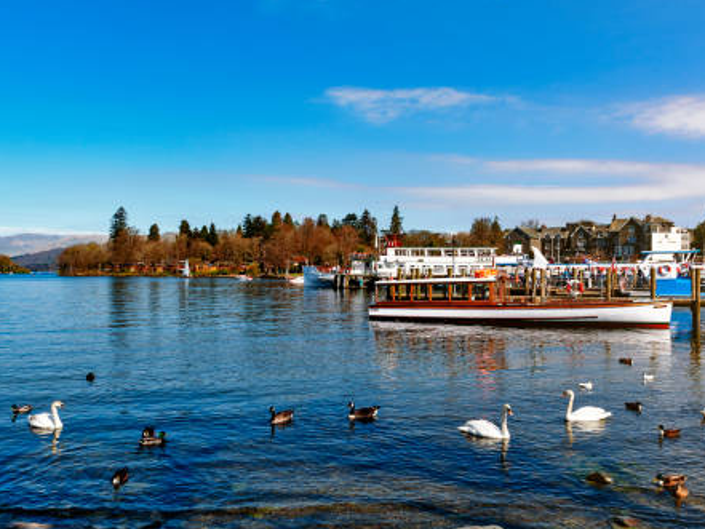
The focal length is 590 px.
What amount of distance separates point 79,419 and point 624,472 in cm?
1671

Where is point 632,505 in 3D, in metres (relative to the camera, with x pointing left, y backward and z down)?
(-5.77, -12.06, 4.98)

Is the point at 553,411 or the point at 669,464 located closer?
the point at 669,464

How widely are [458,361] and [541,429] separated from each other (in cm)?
1371

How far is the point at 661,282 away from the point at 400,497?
2611 inches

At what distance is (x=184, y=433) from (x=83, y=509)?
5.59m

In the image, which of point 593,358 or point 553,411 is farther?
point 593,358

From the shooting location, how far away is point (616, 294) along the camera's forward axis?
63.9m

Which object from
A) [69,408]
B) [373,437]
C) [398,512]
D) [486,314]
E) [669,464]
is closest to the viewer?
[398,512]

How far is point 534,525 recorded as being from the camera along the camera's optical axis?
36.9 ft

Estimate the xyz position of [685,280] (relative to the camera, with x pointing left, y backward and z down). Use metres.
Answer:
(-39.41, -69.48, 1.95)

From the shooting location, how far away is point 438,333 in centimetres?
4570

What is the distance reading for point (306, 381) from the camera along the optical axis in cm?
2649

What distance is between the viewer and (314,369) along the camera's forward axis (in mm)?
29474

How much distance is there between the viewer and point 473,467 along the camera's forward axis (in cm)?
1446

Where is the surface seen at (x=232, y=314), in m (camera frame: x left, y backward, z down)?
(12.62, -62.24, 5.27)

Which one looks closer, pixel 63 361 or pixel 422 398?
pixel 422 398

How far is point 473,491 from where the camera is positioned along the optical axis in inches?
509

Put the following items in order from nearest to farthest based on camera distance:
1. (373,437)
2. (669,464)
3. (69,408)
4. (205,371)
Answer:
(669,464)
(373,437)
(69,408)
(205,371)

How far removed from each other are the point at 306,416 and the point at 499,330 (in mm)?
30457

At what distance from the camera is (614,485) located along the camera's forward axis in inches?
518

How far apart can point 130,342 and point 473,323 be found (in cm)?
2803

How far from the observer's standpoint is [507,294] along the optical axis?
5571 cm
